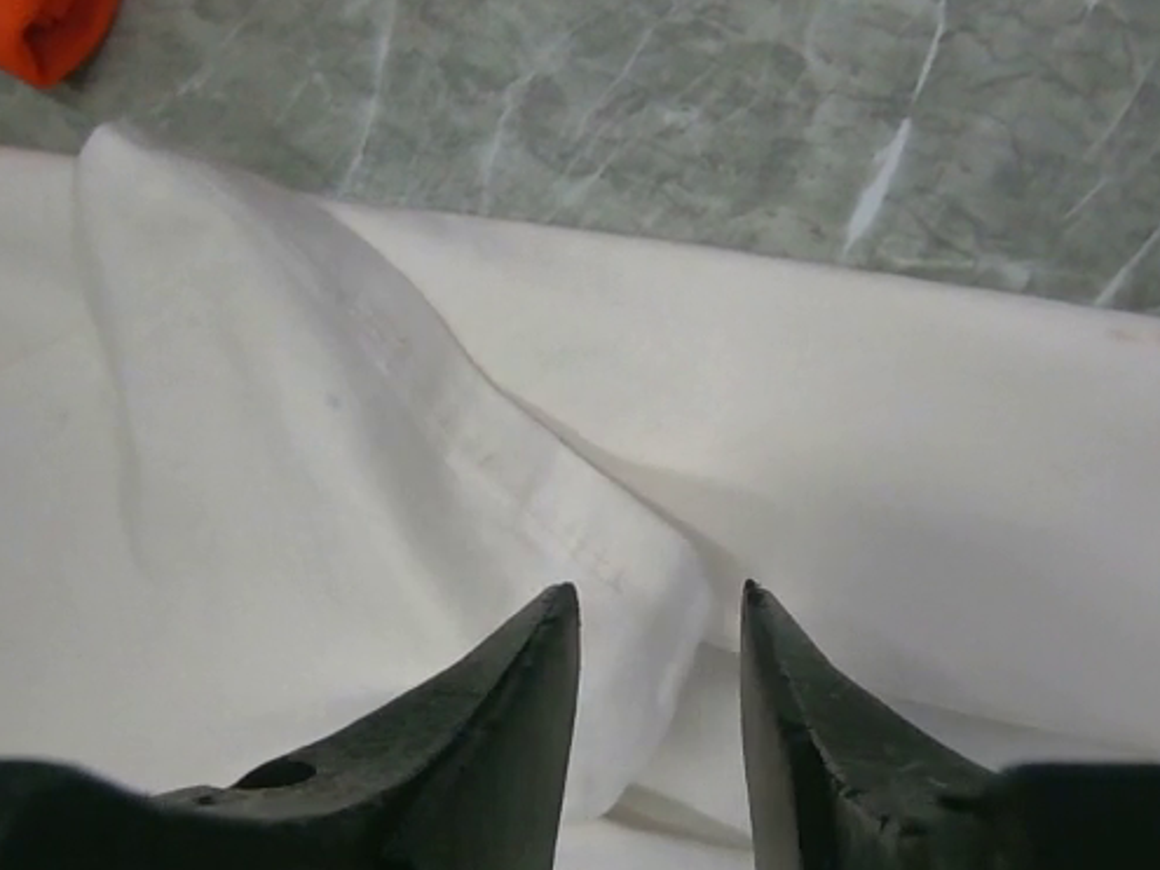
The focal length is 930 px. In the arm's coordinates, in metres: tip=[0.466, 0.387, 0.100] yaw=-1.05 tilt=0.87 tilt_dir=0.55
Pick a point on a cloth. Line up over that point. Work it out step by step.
Cloth: pixel (235, 491)
Spot straight below the gripper: (680, 572)
Gap right in the picture ~ -0.108 m
Gap up in the picture ~ 0.019 m
Picture right, in the arm's axes = (cos(yaw), sin(yaw)) = (cos(-1.05), sin(-1.05)) = (0.498, -0.867)
Picture up, in the arm's axes = (-sin(yaw), cos(yaw)) = (0.867, 0.498)
Move = gap right * picture right + gap up * picture up = -0.108 * (0.498, -0.867) + 0.019 * (0.867, 0.498) = (-0.037, 0.103) m
New position = tip + move = (0.466, 0.387) + (-0.037, 0.103) = (0.429, 0.490) m
Length of the move = sqrt((-0.037)**2 + 0.103**2) = 0.109 m
Lined up already (within 0.02 m)? 0.109 >= 0.02, so no
